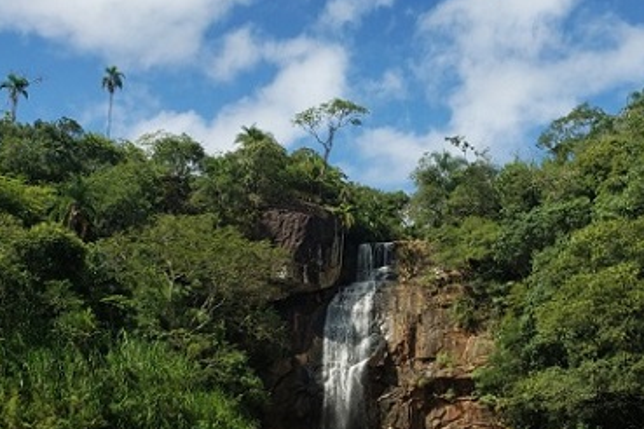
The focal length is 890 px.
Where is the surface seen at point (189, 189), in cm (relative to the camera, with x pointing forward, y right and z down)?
(4701, -684, -126)

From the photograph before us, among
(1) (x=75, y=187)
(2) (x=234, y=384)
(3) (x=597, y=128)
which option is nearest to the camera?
(2) (x=234, y=384)

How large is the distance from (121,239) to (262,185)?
870 centimetres

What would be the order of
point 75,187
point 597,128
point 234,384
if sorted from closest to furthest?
point 234,384
point 75,187
point 597,128

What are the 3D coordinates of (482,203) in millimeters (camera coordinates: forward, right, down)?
(45384, 8227, -568)

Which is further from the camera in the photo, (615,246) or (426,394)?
(426,394)

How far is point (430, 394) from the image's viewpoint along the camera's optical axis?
125 ft

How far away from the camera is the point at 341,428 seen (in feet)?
123

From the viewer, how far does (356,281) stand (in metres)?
43.1

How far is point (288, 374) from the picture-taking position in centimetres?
3887

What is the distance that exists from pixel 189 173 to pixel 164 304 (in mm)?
13027

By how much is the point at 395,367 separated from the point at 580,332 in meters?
10.3

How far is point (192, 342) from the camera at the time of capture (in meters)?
34.3

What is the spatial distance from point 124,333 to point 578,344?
56.3 feet

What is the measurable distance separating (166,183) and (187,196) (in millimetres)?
1222

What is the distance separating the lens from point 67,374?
102 ft

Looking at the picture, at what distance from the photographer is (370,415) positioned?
37.7 meters

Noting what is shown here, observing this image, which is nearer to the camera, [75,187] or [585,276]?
[585,276]

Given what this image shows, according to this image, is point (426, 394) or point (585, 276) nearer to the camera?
point (585, 276)

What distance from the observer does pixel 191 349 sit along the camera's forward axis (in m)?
34.0

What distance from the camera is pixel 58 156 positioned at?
156 feet

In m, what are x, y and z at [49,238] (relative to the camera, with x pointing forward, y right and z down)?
(35.59, -10.61, 0.97)

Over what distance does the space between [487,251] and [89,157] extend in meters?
23.3
